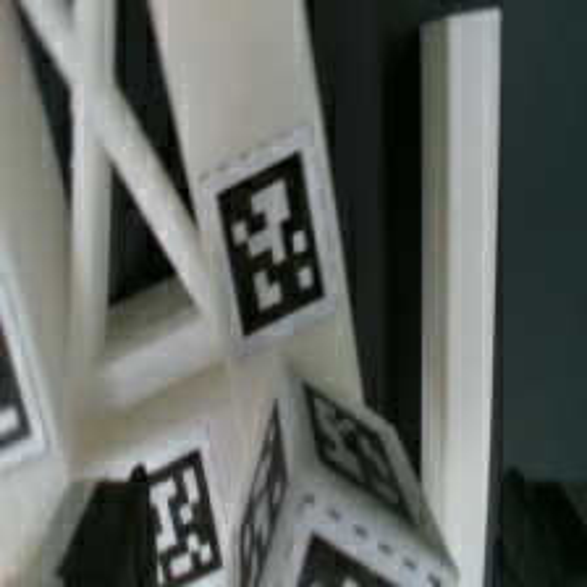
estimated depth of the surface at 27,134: 10.5 centimeters
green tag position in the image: can't see any green tag
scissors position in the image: not visible
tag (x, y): 271,237
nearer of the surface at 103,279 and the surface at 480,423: the surface at 103,279
